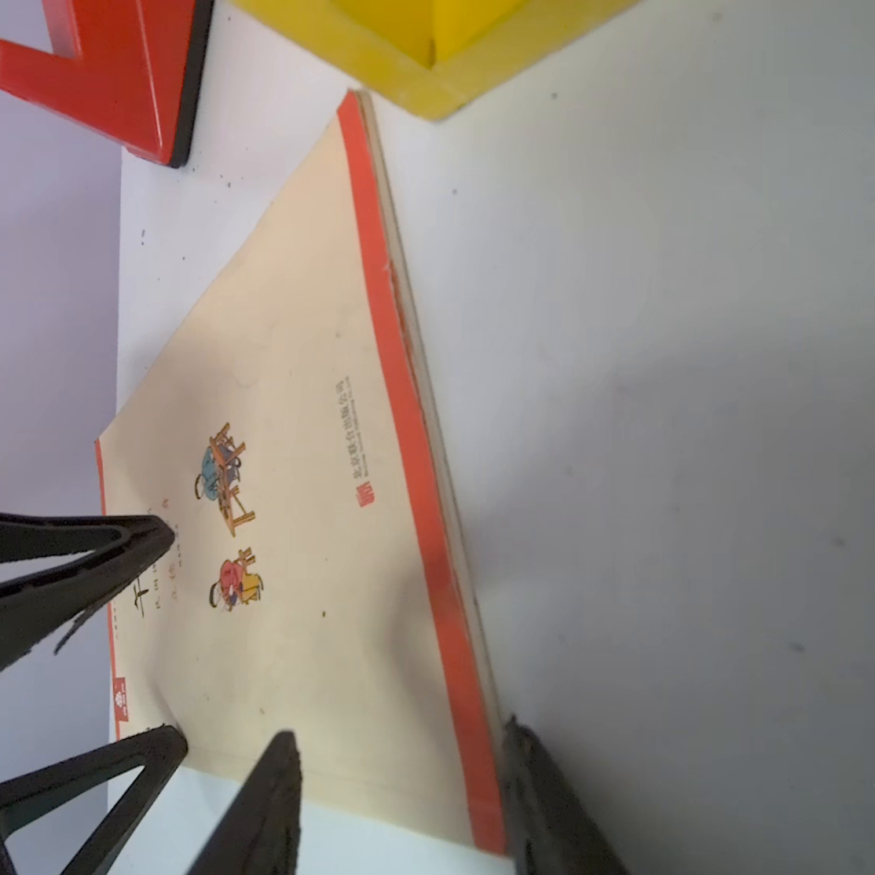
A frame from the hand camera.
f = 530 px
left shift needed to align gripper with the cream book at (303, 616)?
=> yep
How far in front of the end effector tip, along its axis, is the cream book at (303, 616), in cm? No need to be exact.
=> about 5 centimetres
